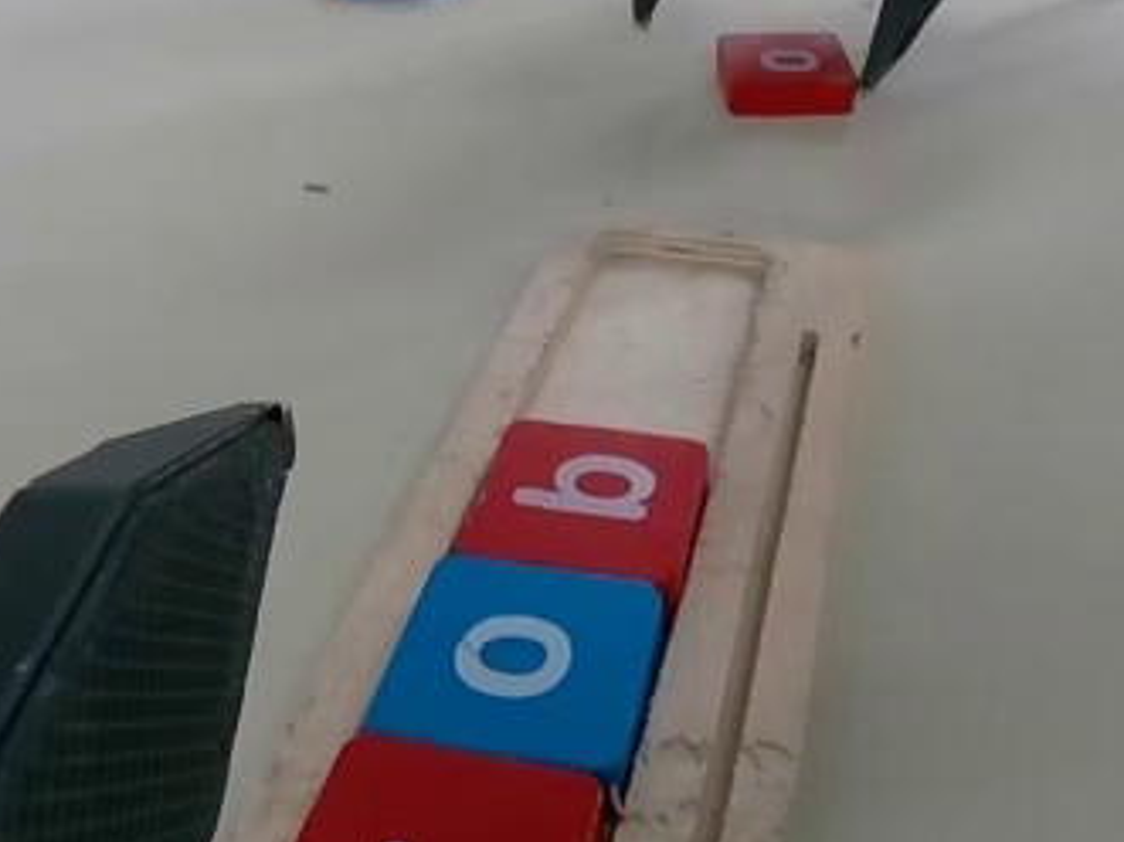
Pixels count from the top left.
What's the blue block seen at (521, 660)'s width?
Answer: About 0.030 m.
Give the depth of the blue block seen at (521, 660) relative to the camera.
Answer: About 0.154 m.
